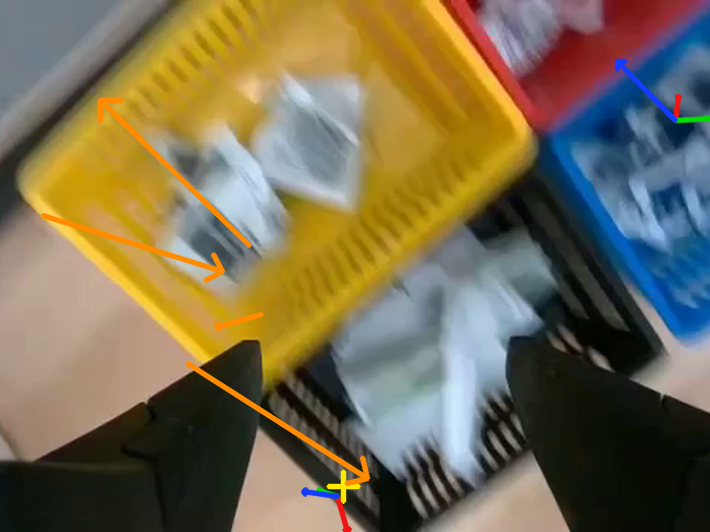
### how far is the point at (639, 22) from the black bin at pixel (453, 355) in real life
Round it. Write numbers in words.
Fifteen centimetres

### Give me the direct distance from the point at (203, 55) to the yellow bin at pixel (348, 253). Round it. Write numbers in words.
Ten centimetres

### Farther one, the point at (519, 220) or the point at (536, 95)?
The point at (519, 220)

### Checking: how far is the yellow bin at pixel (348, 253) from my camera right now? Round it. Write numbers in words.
Twenty-one centimetres

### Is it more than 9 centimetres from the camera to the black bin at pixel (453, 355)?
Yes

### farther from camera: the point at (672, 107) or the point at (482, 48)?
The point at (672, 107)

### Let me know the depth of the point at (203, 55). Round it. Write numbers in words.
Eighteen centimetres

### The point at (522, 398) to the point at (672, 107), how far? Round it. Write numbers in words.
Twenty centimetres

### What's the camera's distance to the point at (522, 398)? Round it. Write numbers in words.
Ten centimetres

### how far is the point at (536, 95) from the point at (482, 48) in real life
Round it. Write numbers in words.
Three centimetres

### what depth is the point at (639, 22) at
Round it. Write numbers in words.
Nineteen centimetres

